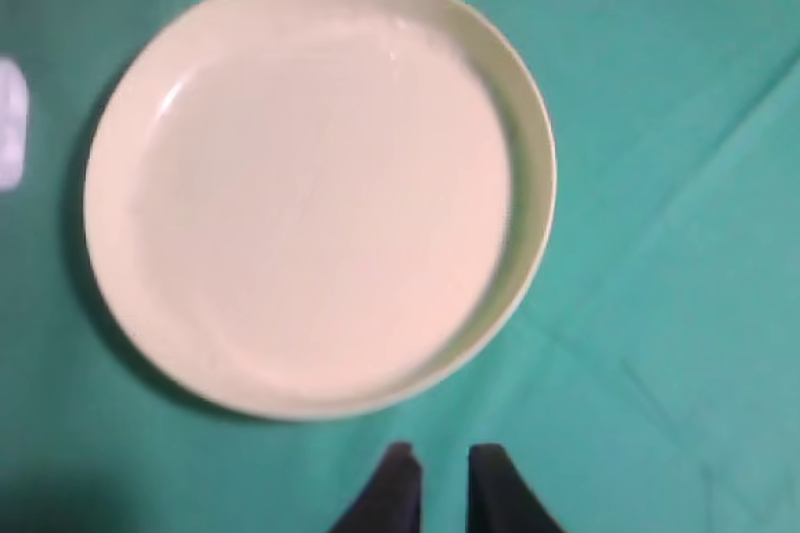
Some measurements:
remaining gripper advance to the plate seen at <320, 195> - 197 millimetres.
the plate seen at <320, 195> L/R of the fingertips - Left.
